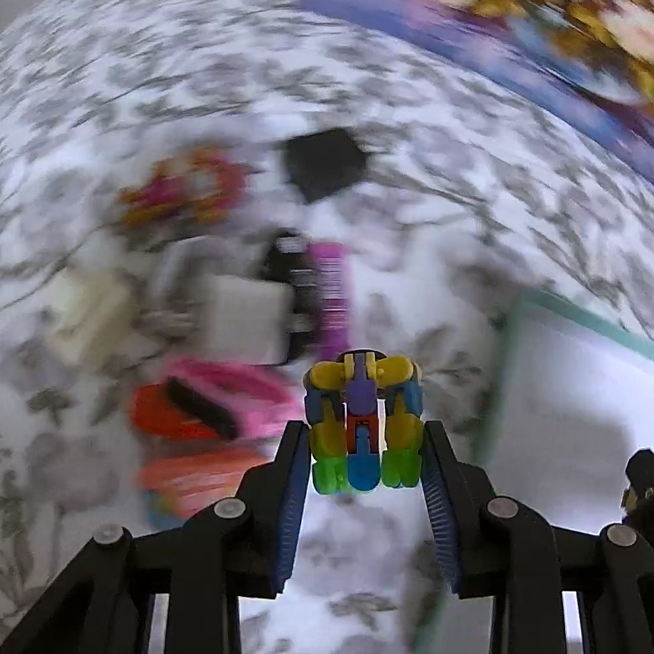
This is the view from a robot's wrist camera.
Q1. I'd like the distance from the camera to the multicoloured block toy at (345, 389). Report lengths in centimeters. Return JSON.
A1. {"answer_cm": 11.3}

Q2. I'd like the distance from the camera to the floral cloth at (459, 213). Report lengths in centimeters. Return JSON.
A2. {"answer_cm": 27.2}

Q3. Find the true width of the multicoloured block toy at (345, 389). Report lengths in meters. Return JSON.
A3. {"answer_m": 0.032}

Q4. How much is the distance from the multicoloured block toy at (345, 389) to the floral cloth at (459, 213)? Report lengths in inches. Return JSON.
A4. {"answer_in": 7.9}

